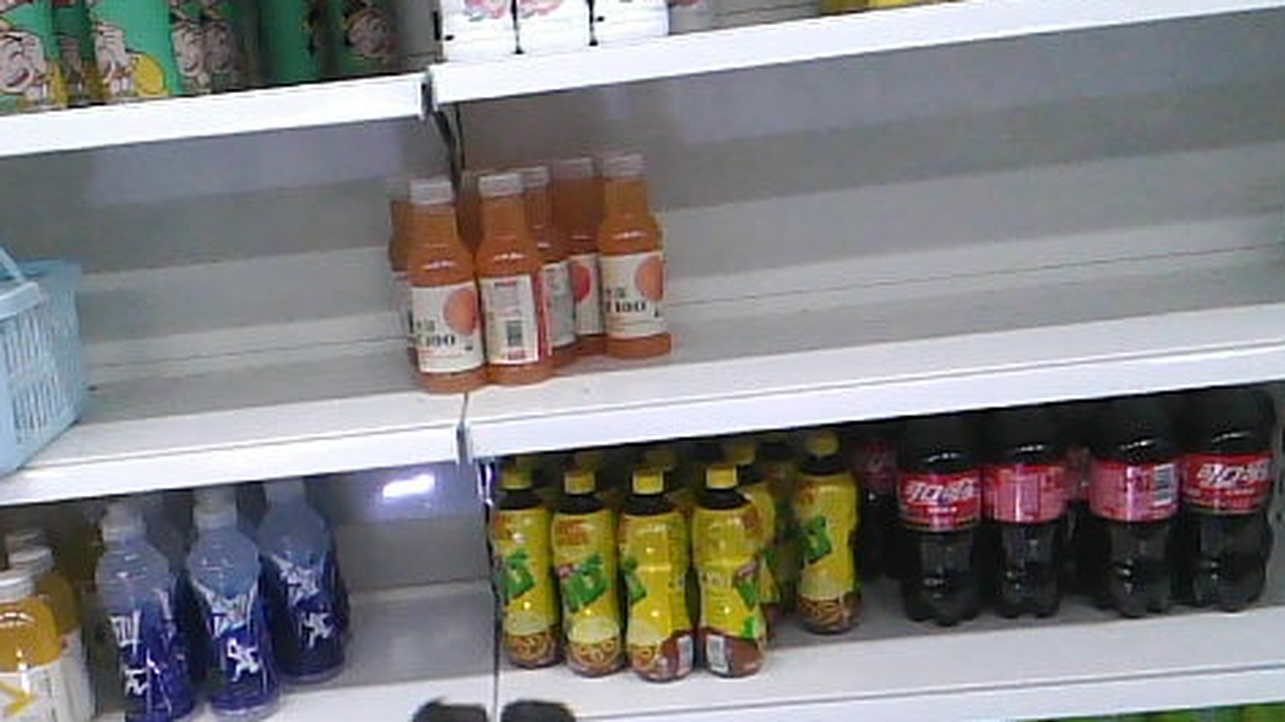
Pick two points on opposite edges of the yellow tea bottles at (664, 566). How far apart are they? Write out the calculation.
Physical size ≈ 6.6 cm
Edges: (620, 570), (690, 564)
Size in pixels = sqrt((690 - 620)^2 + (570 - 564)^2) = 70 px
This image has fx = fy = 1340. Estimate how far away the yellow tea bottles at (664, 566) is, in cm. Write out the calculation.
Distance = focal length * physical size / size in pixels = 1340 * 6.6 / 70 = 126.3 cm
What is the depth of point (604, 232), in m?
1.30
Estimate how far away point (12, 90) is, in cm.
100.5
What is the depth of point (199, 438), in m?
1.21
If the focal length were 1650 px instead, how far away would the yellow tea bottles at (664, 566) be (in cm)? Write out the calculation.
Distance = focal length * physical size / size in pixels = 1650 * 6.6 / 70 = 155.6 cm
